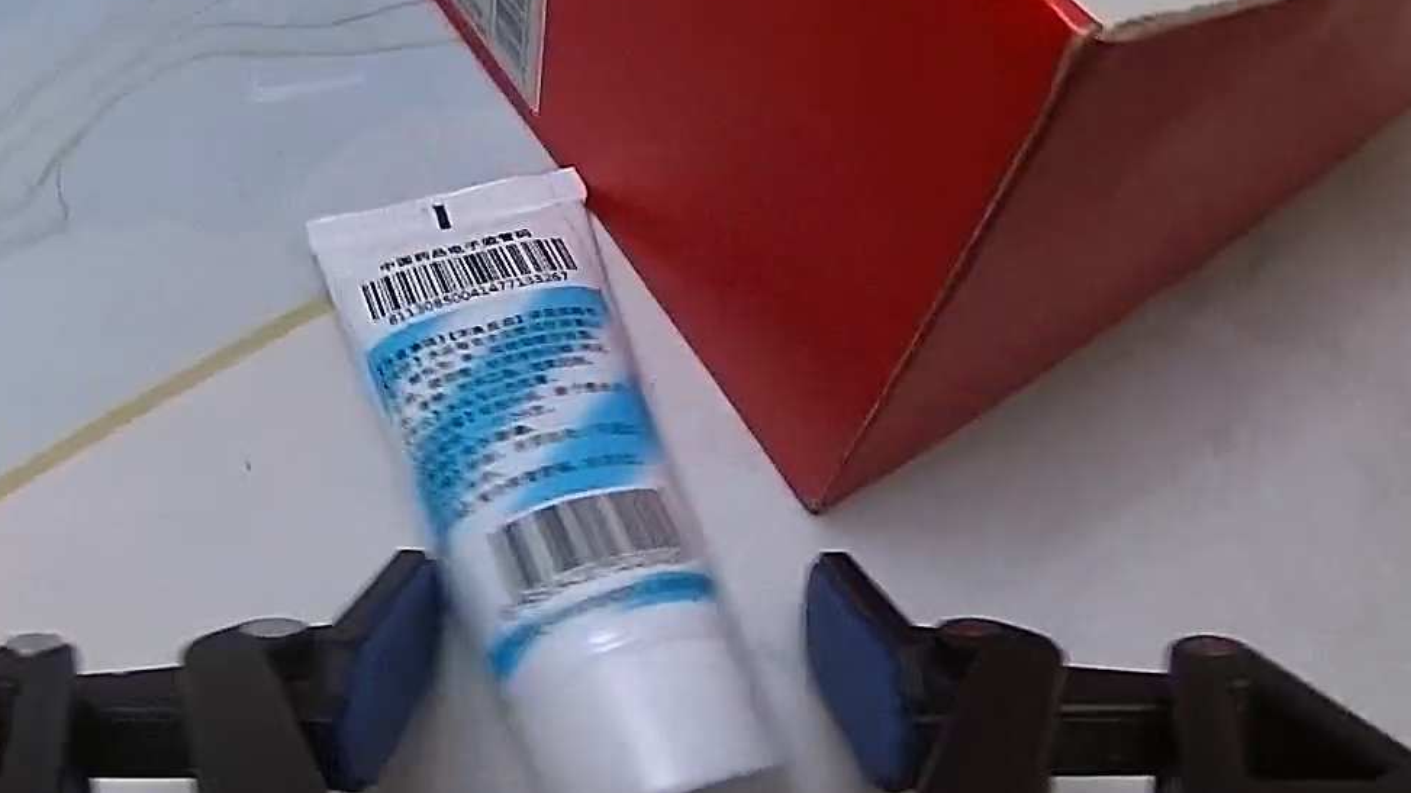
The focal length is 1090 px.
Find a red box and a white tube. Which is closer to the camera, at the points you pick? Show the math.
Red box: pixel (895, 145), depth ≈ 12.3 cm
White tube: pixel (485, 328), depth ≈ 17.0 cm
Comparison: 12.3 < 17.0
Closer: red box
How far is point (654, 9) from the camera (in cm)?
15.9
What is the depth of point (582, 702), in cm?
13.3
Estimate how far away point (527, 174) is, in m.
0.201
